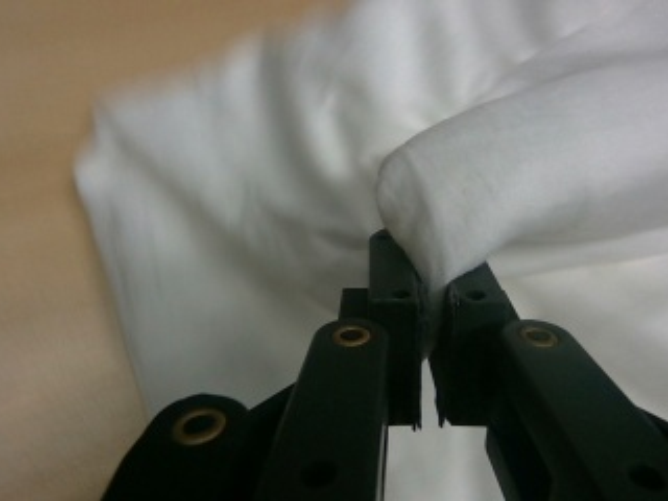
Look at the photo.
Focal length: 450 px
Question: What's the distance between point (201, 224) and point (186, 53)? Answer in metres. Answer in JSON.
Answer: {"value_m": 0.096}

Question: Pick the farther one: point (186, 53) or point (201, 224). Answer in JSON.
Answer: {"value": "point (186, 53)"}

Question: Depth estimate for point (188, 51), please. Answer in metres. Answer in JSON.
Answer: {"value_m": 0.209}

Question: please estimate depth for point (101, 155)
Answer in metres. Answer in JSON.
Answer: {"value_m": 0.171}

